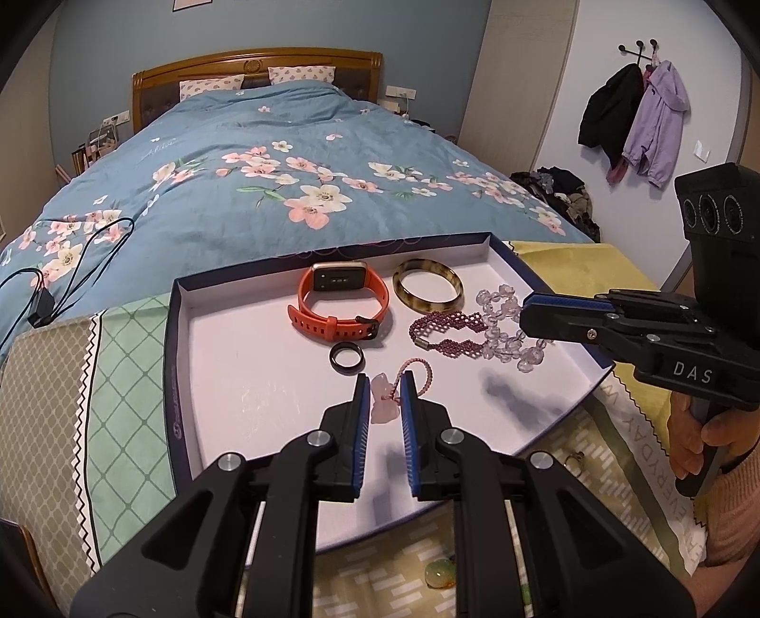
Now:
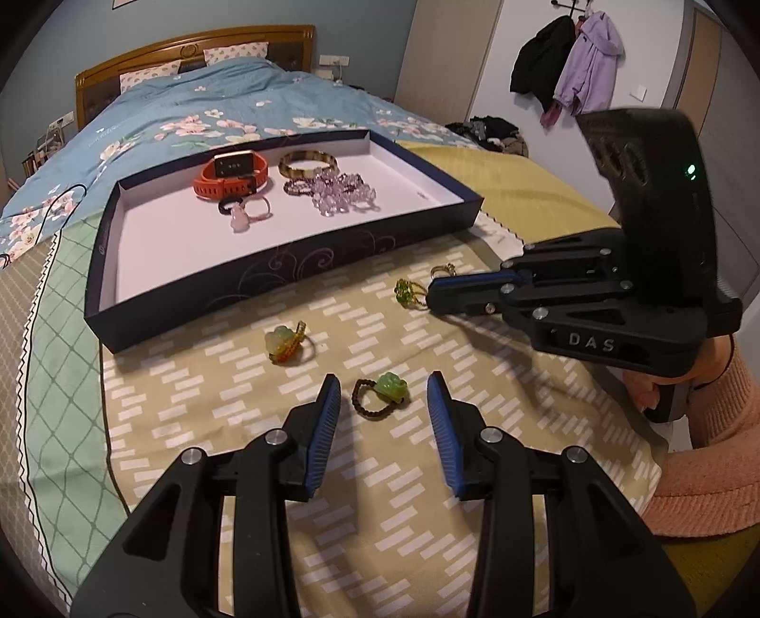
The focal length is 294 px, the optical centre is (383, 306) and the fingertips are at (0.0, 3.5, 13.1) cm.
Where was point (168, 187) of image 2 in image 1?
[247, 292]
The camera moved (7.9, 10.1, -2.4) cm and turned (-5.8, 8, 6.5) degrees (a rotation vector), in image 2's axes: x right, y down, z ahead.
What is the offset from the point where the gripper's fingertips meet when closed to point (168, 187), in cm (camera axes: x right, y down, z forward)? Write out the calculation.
In image 1: (247, 292)
Lens distortion: too large to triangulate
Estimated depth ≈ 21.1 cm
Right of the camera ≈ -20.9 cm
Down from the camera ≈ -11.6 cm
Offset = (right, down, depth) - fingertips = (-20.9, -11.6, 21.1) - (0.0, 3.5, 13.1) = (-20.9, -15.1, 8.0) cm
Would closing now pinch that exact spot? no
